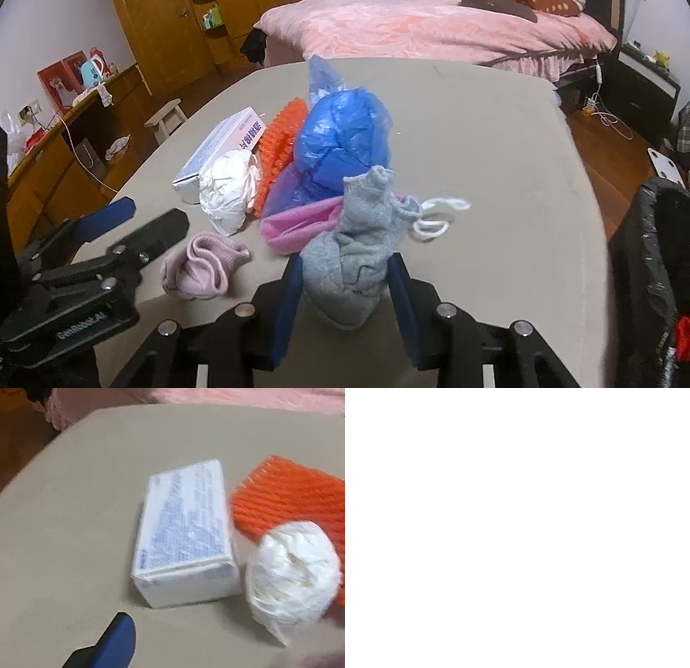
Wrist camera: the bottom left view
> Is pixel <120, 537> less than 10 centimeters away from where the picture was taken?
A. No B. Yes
A. No
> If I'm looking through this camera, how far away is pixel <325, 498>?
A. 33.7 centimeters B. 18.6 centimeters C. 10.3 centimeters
B. 18.6 centimeters
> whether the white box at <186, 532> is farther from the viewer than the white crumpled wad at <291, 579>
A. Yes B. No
A. Yes
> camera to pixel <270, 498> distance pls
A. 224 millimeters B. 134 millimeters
A. 224 millimeters
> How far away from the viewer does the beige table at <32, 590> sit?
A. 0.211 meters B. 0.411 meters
A. 0.211 meters
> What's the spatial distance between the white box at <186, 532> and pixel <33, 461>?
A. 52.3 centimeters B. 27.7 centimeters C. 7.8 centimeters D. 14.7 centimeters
B. 27.7 centimeters
